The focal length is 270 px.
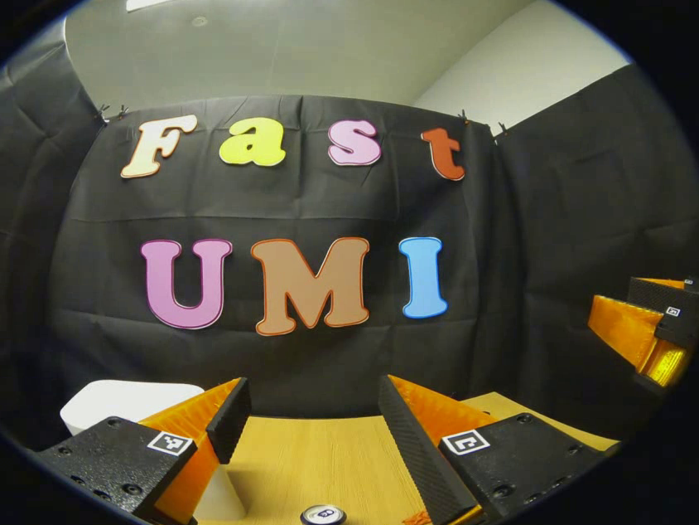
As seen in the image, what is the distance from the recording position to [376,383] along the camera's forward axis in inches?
29.34

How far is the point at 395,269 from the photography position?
30.71 inches

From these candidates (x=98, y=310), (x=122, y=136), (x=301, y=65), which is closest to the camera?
(x=98, y=310)

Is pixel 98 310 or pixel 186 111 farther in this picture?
pixel 186 111

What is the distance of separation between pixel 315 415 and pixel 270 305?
447mm

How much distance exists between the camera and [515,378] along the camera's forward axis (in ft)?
2.196

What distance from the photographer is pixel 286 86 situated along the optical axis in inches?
63.83

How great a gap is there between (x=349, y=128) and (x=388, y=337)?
2.649 feet

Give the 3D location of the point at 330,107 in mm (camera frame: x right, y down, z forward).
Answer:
(-56, -673, 841)

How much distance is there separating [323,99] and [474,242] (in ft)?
2.712

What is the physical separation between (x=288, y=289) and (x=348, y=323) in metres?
0.208

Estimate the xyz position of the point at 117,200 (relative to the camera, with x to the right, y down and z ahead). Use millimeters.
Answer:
(-790, -240, 611)

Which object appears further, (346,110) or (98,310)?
(346,110)

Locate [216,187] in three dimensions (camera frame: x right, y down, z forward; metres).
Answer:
(-0.412, -0.269, 0.712)

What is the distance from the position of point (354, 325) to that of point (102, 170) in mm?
1137

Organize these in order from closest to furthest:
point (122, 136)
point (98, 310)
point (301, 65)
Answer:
1. point (98, 310)
2. point (122, 136)
3. point (301, 65)

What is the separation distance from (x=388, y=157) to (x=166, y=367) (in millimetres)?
1057

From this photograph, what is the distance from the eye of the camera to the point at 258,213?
2.388 ft

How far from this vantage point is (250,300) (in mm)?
696

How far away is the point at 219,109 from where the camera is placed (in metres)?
0.766

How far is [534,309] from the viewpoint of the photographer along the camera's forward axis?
0.664 m

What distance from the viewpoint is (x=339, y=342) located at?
74.9 centimetres

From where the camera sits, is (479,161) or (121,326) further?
(479,161)
